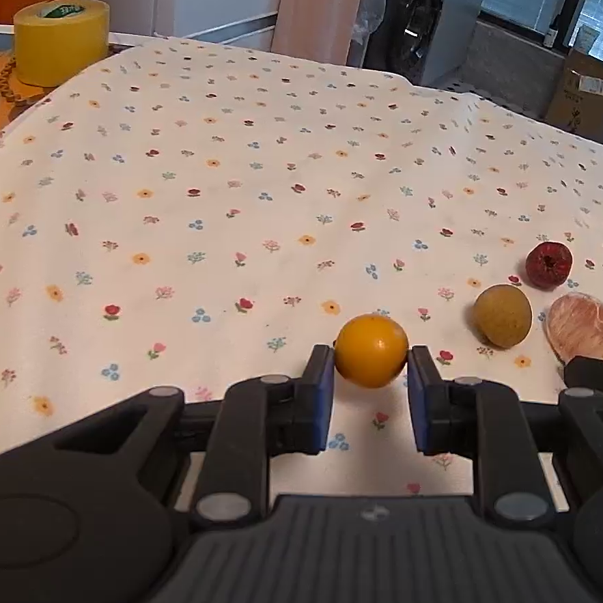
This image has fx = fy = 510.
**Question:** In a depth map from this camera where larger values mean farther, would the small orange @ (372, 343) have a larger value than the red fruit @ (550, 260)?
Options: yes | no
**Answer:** no

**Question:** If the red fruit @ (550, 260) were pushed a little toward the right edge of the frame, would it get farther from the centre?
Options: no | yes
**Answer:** yes

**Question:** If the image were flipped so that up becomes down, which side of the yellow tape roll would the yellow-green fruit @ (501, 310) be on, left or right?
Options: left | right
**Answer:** right

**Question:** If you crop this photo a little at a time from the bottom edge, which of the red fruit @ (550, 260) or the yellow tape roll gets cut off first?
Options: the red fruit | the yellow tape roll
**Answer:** the red fruit

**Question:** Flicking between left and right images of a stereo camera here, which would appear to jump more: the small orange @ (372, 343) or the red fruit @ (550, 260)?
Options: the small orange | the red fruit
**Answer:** the small orange

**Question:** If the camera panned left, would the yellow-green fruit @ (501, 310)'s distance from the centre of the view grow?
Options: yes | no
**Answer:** yes

